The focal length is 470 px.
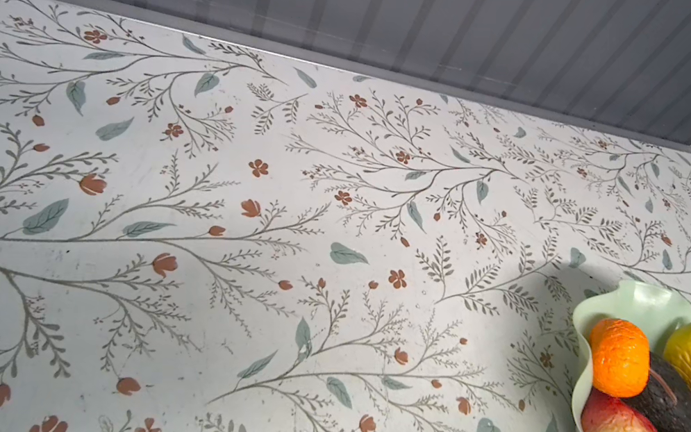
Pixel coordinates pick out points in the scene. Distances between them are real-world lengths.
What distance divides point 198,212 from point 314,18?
26.4 cm

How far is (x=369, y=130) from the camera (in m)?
0.47

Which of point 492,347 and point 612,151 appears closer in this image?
point 492,347

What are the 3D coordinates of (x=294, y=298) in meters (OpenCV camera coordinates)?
(-0.034, 0.054, 0.340)

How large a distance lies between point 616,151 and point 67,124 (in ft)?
2.10

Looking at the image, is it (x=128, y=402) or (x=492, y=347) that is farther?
(x=492, y=347)

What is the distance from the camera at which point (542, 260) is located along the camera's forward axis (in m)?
0.45

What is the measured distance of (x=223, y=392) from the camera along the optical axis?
29.1cm

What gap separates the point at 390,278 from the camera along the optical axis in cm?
37.7

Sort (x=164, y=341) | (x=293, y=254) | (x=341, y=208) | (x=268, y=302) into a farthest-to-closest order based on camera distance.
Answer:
1. (x=341, y=208)
2. (x=293, y=254)
3. (x=268, y=302)
4. (x=164, y=341)

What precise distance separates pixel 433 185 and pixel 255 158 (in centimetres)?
17.1

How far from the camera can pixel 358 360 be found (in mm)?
330

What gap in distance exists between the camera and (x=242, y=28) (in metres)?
0.51

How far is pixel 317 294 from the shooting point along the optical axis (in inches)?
13.69

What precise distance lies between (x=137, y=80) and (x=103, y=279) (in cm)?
17.1

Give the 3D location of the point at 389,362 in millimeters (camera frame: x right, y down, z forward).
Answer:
(33, 97, 337)

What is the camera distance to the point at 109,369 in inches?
10.99

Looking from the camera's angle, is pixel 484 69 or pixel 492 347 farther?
pixel 484 69

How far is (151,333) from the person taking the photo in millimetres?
296

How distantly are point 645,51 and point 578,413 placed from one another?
1.662ft

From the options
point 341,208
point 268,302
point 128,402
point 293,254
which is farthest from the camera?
point 341,208

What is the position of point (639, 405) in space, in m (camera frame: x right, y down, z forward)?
(0.229, 0.137, 0.347)
